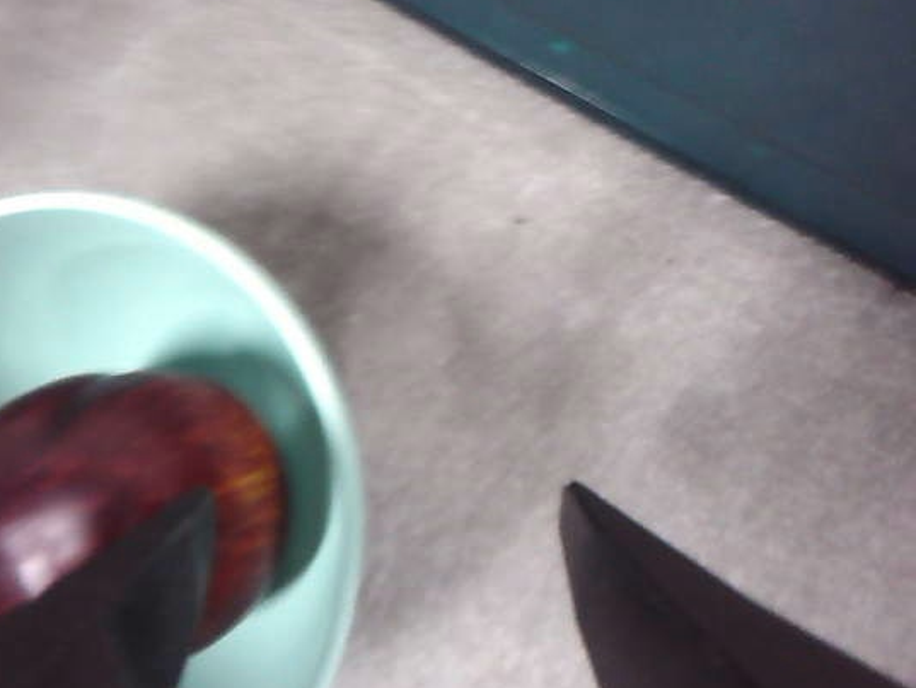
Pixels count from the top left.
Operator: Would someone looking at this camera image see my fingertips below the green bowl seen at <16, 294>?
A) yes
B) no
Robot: A) yes
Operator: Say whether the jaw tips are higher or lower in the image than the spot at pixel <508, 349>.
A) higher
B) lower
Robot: B) lower
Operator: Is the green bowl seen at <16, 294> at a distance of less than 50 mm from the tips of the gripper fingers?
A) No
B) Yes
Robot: A) No
